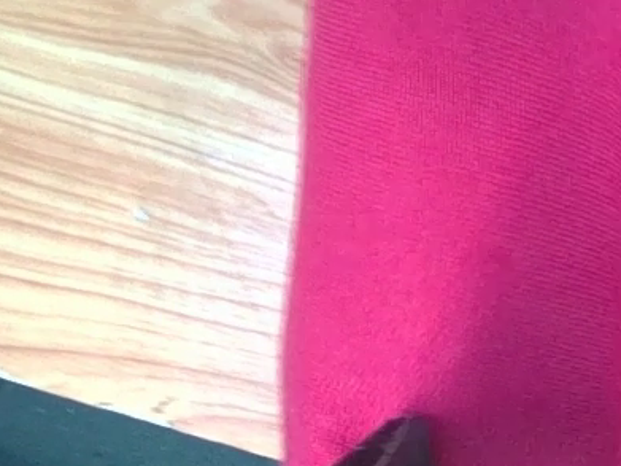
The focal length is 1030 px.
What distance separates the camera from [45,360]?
8.39 inches

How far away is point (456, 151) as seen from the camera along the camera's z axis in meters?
0.150

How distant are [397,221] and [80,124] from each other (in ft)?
0.266

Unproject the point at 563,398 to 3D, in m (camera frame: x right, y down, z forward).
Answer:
(0.037, 0.024, 0.148)

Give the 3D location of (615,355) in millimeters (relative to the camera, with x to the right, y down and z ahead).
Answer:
(46, 18, 149)

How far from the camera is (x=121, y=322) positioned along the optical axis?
0.209m

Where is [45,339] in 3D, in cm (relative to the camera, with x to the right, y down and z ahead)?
(-4.9, 2.1, 21.3)

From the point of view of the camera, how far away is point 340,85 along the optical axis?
15.4 cm

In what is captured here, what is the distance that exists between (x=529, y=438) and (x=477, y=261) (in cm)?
2.7

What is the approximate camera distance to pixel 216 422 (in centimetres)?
20.4

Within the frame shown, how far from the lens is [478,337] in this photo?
0.148 meters

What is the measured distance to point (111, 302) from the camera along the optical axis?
0.209 m

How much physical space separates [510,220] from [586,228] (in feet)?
0.038

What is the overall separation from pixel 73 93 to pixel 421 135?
0.083 meters

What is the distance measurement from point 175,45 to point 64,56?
0.021 metres

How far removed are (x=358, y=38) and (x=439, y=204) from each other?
0.086 ft

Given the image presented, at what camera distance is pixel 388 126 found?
152 millimetres

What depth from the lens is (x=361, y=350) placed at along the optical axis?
15.3 cm
